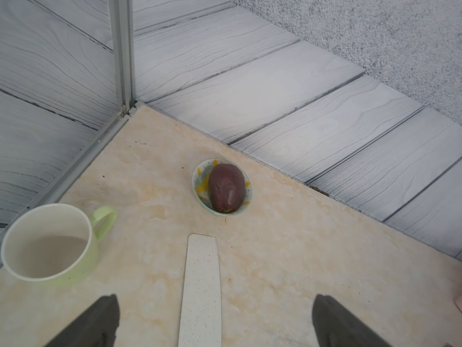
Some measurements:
- Fill the blank with left or right so the sentence is incorrect for the camera view: 'The gripper is not to the ___ of the handle at (105, 211).'
- Right
- To tap the handle at (105, 211) on the edge nearest to the gripper, which edge should the gripper aim for, right or left as seen by the camera?
- Right
